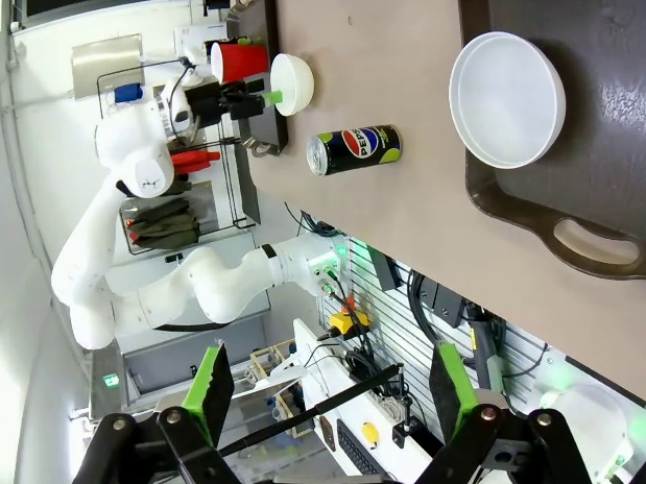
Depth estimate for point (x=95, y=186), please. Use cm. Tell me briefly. The z-distance from the camera to point (x=95, y=186) is 312.1 centimeters.
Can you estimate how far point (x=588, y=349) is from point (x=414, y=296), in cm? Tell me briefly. The actual distance between point (x=414, y=296) and point (x=588, y=349) is close to 46.8 centimeters.
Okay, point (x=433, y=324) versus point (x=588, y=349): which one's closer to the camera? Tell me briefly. Comparing point (x=433, y=324) and point (x=588, y=349), the smaller distance from the camera belongs to point (x=588, y=349).
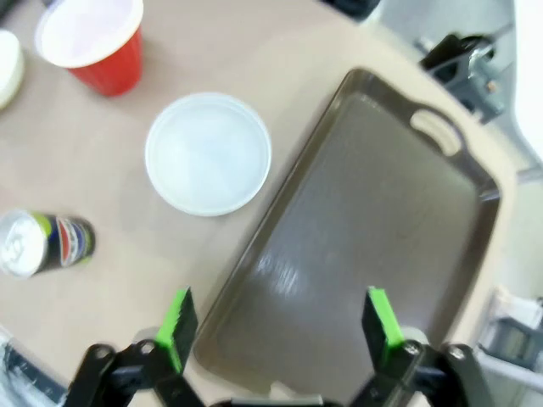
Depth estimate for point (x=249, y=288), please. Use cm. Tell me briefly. The z-distance from the camera to point (x=249, y=288) is 31.1 centimeters.
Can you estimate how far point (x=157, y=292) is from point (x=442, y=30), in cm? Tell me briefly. The actual distance between point (x=442, y=30) and point (x=157, y=292) is close to 235.3 centimeters.
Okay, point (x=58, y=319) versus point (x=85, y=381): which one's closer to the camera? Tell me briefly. Comparing point (x=58, y=319) and point (x=85, y=381), the smaller distance from the camera belongs to point (x=85, y=381).
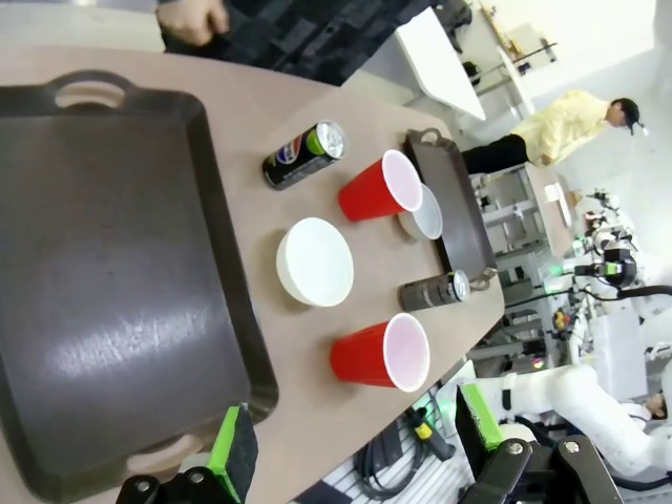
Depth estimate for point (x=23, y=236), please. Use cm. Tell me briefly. The z-distance from the camera to point (x=23, y=236) is 26.1 centimeters.
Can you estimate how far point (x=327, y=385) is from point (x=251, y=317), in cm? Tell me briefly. The actual distance between point (x=251, y=317) and point (x=327, y=385) is close to 15.7 centimeters.
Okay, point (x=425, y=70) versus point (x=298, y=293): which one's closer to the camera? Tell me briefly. Comparing point (x=425, y=70) and point (x=298, y=293), the smaller distance from the camera belongs to point (x=298, y=293).
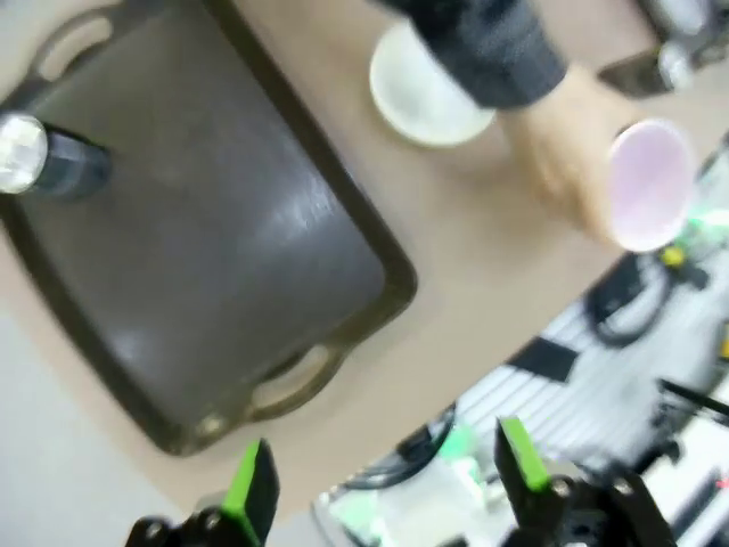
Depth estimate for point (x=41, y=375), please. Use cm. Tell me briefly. The z-distance from the camera to point (x=41, y=375) is 31.6 centimeters.
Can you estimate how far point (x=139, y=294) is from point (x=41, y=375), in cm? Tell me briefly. The actual distance between point (x=41, y=375) and point (x=139, y=294) is close to 15.2 centimeters.
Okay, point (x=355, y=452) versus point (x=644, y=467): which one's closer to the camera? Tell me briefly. Comparing point (x=355, y=452) and point (x=644, y=467), the smaller distance from the camera belongs to point (x=355, y=452).
